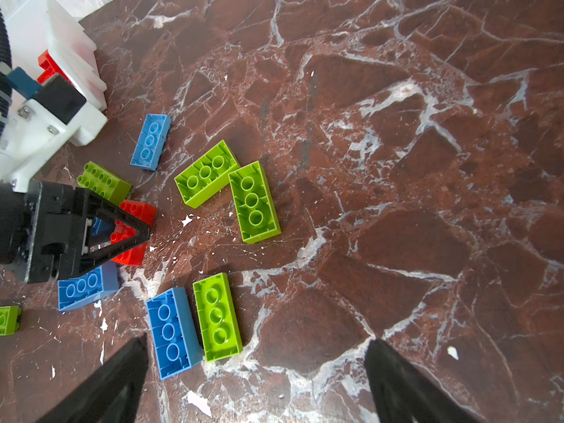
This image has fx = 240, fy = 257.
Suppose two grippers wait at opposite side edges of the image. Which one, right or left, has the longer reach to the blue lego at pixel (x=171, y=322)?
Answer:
right
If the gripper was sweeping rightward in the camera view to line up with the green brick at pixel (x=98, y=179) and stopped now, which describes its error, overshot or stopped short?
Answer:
overshot
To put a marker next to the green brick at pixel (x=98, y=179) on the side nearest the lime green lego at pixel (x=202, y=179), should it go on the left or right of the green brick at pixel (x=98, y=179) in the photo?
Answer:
right
